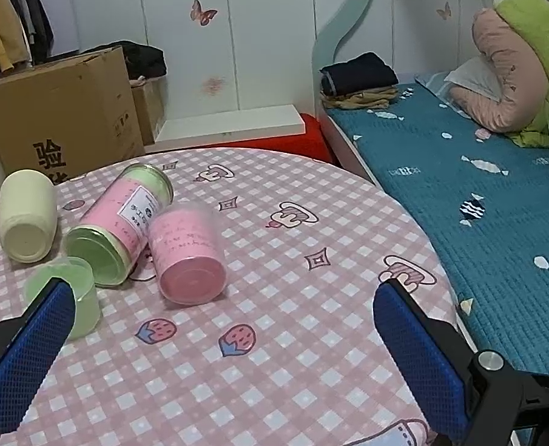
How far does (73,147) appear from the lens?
103.9 cm

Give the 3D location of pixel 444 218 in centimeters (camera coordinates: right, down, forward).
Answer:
(41.9, -0.1, 85.7)

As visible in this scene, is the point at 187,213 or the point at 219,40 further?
the point at 219,40

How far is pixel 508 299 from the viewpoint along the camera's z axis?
61.9 cm

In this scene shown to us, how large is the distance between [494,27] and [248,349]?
5.033 feet

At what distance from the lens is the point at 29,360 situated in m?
0.074

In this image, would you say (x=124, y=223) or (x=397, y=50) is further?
(x=397, y=50)

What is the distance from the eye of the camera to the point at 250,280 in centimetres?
33.2

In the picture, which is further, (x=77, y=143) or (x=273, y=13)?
(x=273, y=13)

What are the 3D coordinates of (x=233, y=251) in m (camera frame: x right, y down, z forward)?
(-0.039, 0.028, 0.367)

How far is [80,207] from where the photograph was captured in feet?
1.499

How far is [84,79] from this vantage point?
919mm

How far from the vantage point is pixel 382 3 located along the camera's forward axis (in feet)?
4.995

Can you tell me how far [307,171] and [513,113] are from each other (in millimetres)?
1081

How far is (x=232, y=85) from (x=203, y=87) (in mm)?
136

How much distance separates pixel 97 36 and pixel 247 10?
720 mm

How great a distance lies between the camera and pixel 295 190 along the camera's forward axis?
0.458 meters

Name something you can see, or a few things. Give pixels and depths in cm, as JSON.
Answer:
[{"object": "green-lidded pink jar", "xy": [119, 229], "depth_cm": 31.0}, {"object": "cream cup", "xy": [26, 223], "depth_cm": 32.5}, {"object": "green cup", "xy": [86, 314], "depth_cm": 27.0}, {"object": "teal mattress", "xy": [525, 208], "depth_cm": 84.4}, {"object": "pink cup", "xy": [188, 260], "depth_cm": 27.9}]
